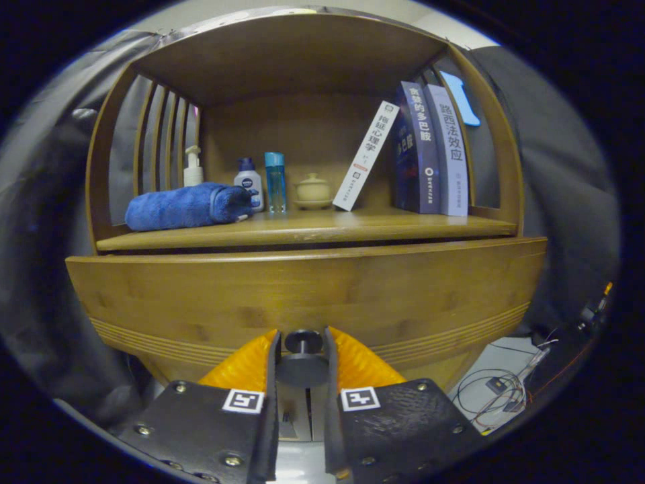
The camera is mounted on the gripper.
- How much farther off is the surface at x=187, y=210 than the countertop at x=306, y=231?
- 0.044 m
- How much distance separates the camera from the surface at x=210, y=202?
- 0.237 m
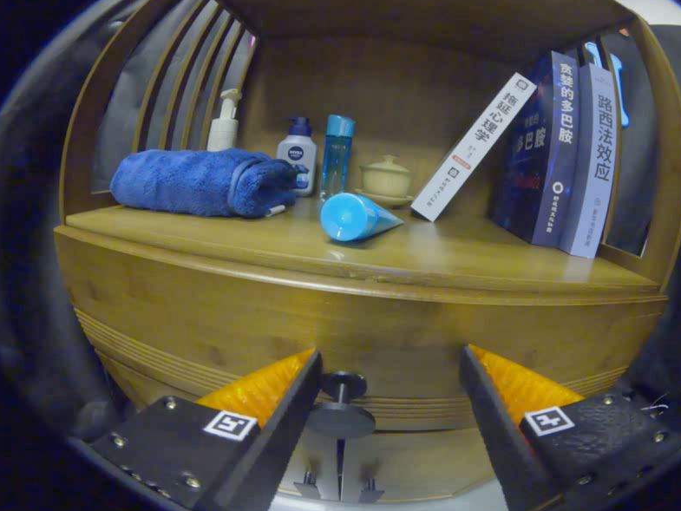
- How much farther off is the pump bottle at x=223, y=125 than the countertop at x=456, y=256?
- 0.194 m
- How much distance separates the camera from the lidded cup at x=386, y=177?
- 0.363 m
